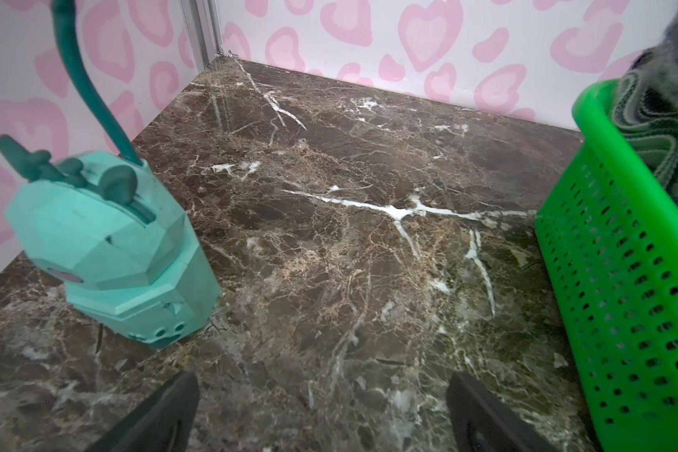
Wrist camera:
Operator: What distance separates the mint toy at (116, 245) from the camera?
[A] 2.7 centimetres
[B] 9.7 centimetres
[C] 5.1 centimetres
Robot: B
Operator: Which way is the mint toy at (116, 245) from the gripper, left or right?
[A] left
[B] right
Robot: A
Operator: What's the vertical misalignment between the gripper heading and the mint toy at (116, 245), seen in the wrist cam?
[A] down: 4.1 centimetres
[B] up: 4.1 centimetres
Robot: B
